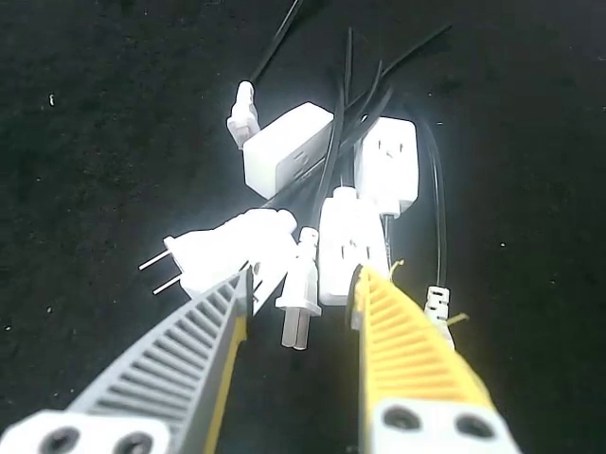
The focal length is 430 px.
I want to know how far the surface at (112, 70) is from the camera. A rough figure will do. The surface at (112, 70) sits about 10 inches away.
which is nearer, the surface at (276, 242) or the surface at (26, 148) The surface at (276, 242) is the nearer one.
Is the surface at (32, 378) set back farther from the camera than the surface at (560, 312)? no
